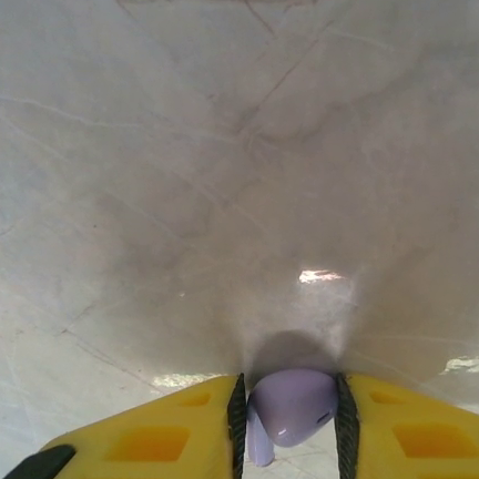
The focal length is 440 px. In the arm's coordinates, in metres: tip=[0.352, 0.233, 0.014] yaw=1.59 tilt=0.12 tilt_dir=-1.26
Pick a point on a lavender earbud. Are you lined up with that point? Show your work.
Lavender earbud: at (291, 407)
Where the gripper would land: (290, 397)
Error right in the image ≈ 0.001 m
Error up in the image ≈ 0.002 m
Image right, in the arm's axes = (cos(yaw), sin(yaw)) = (cos(1.59), sin(1.59)) = (-0.019, 1.000)
Image up, in the arm's axes = (-sin(yaw), cos(yaw)) = (-1.000, -0.019)
Move = error right × image right + error up × image up = 0.001 × (-0.019, 1.000) + 0.002 × (-1.000, -0.019) = (-0.002, 0.001) m
New position = tip + move = (0.352, 0.233) + (-0.002, 0.001) = (0.350, 0.234) m
Length of the move = √((-0.002)² + 0.001²) = 0.002 m
Lined up (within 0.02 m)? 0.002 < 0.02, so yes
